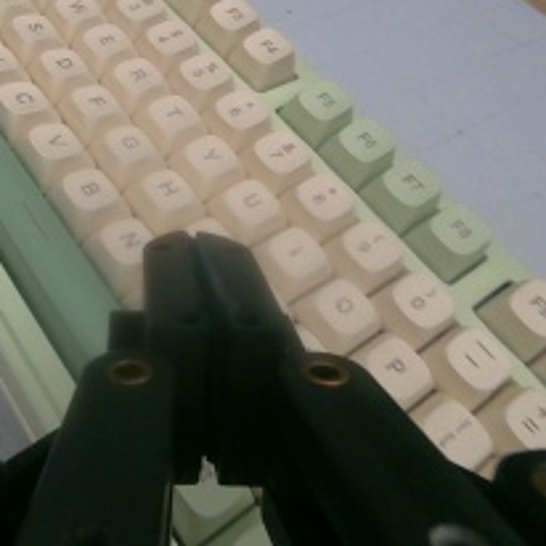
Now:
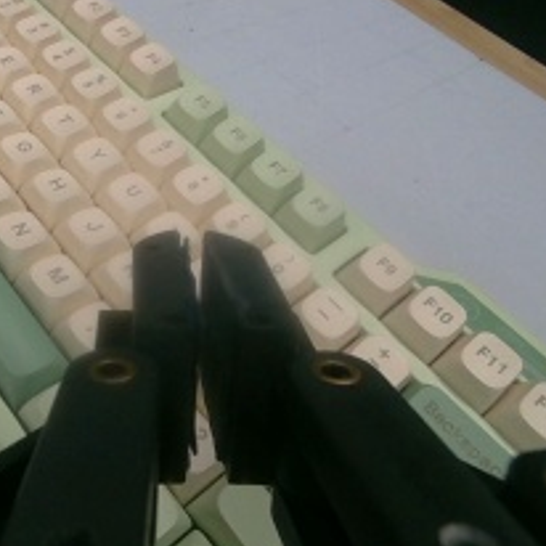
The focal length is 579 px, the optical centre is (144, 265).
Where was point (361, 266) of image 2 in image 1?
[512, 305]
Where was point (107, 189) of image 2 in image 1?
[222, 197]
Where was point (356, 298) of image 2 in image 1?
[501, 340]
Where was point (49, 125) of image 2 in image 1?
[156, 119]
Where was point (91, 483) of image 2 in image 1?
on the gripper
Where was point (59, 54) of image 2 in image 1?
[165, 36]
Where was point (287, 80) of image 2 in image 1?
[393, 73]
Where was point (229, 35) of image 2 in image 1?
[329, 19]
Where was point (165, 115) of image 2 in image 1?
[280, 112]
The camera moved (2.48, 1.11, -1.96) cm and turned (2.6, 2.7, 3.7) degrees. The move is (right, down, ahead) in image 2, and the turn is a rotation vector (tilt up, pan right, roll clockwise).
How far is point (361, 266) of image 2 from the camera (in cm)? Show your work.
Match in image 1: (512, 305)
Lens distortion: small
With the camera's turn undone = (512, 305) rotated by (-2.6, -2.7, -3.7) degrees = (478, 308)
Disparity in x = 478 - 361 = 117 px
Pixels from centre = 478 - 144 = 334 px
Depth = (focal length * move right - pixels from centre * move ahead) / disparity = (579 * 2.48 - 334 * (-1.96)) / 117 = (1435.92 - (-654.64)) / 117 = 2090.56 / 117 = 17.9 cm
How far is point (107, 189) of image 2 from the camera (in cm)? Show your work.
Match in image 1: (222, 197)
Lens distortion: small
With the camera's turn undone = (222, 197) rotated by (-2.6, -2.7, -3.7) degrees = (190, 220)
Disparity in x = 190 - 107 = 83 px
Pixels from centre = 190 - 144 = 46 px
Depth = (focal length * move right - pixels from centre * move ahead) / disparity = (579 * 2.48 - 46 * (-1.96)) / 83 = (1435.92 - (-90.16)) / 83 = 1526.08 / 83 = 18.4 cm
